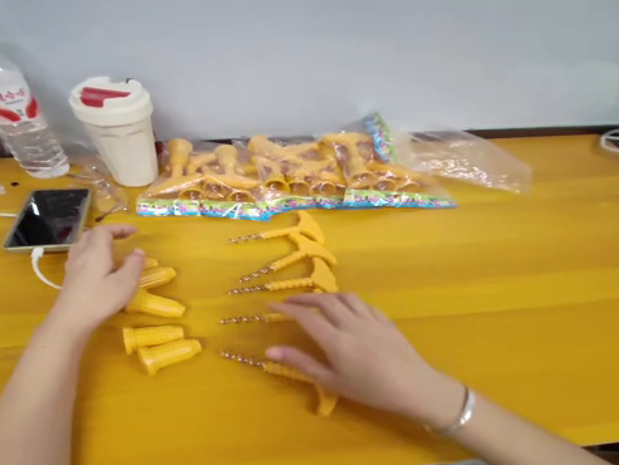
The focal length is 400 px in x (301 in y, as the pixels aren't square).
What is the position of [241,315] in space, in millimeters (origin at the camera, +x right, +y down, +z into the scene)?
(-69, 112, 384)

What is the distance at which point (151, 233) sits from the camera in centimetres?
47.5

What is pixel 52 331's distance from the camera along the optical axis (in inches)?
10.71

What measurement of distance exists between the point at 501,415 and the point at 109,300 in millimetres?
332

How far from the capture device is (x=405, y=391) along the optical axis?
0.267m

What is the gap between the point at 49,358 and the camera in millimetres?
261

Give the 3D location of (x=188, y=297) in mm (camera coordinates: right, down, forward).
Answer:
(-129, 90, 398)

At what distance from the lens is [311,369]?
0.290m

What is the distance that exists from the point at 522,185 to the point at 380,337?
46.4 centimetres

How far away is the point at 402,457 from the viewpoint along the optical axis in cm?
29.3

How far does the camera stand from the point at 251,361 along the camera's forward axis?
1.107ft

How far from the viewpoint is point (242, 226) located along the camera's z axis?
0.500 metres

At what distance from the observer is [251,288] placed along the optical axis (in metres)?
0.415

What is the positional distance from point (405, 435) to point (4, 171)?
25.97 inches

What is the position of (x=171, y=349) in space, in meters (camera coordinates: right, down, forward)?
(-0.125, 0.139, 0.327)
